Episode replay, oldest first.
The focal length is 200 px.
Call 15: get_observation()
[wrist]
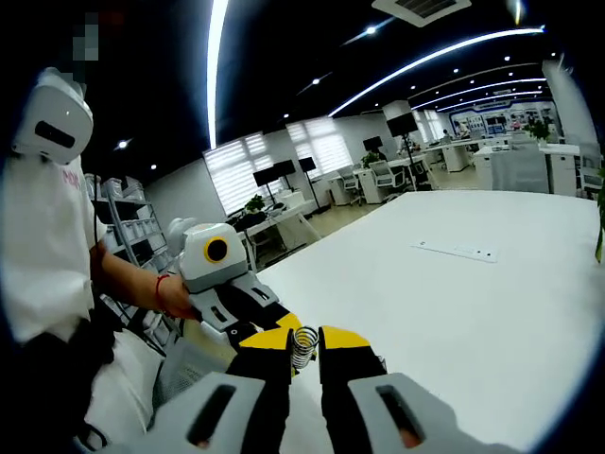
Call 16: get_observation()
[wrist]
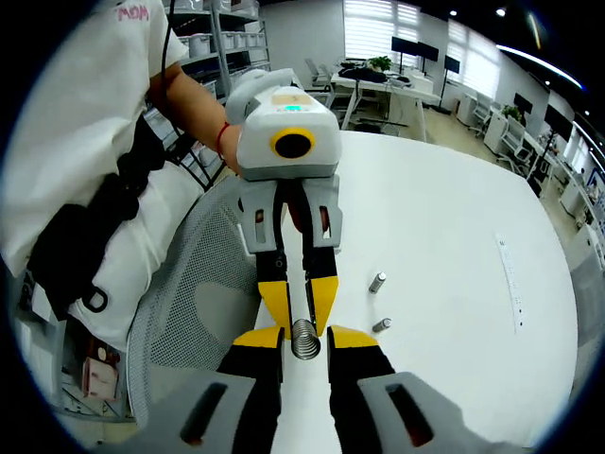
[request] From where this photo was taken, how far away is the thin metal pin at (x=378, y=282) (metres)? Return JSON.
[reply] {"value_m": 0.29}
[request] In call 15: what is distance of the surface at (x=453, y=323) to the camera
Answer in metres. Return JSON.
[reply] {"value_m": 0.26}
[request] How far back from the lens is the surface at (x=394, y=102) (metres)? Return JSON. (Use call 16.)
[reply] {"value_m": 2.12}
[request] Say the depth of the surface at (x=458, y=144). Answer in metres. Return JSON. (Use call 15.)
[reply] {"value_m": 3.51}
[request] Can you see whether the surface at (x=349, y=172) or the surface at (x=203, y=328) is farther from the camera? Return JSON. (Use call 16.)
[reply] {"value": "surface at (x=349, y=172)"}
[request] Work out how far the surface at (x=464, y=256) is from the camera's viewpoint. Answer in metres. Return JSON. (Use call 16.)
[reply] {"value_m": 0.35}
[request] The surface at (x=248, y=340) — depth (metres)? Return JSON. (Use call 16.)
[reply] {"value_m": 0.08}
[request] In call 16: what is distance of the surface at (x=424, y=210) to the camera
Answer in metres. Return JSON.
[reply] {"value_m": 0.44}
